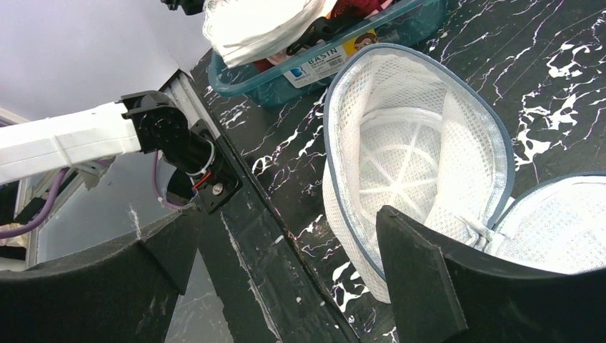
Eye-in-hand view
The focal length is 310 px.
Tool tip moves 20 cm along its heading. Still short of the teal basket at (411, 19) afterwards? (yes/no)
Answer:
yes
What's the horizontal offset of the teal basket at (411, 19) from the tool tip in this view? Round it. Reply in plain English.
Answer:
The horizontal offset in the image from the tool tip to the teal basket at (411, 19) is 5 in right.
